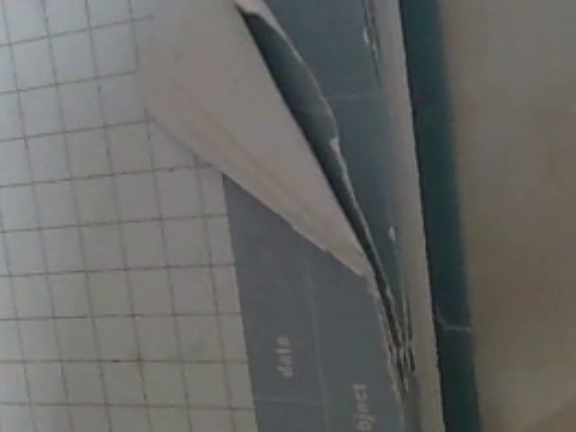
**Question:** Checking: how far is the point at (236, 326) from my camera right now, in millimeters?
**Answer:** ~88 millimeters

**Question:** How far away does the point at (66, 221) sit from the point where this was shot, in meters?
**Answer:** ~0.093 meters

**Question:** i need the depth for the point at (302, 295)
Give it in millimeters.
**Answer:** ~85 millimeters

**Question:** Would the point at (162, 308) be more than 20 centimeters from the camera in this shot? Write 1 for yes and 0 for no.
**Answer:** 0

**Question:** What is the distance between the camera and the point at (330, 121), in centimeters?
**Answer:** ~7.9 centimeters

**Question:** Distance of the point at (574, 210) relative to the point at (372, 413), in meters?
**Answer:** ~0.028 meters

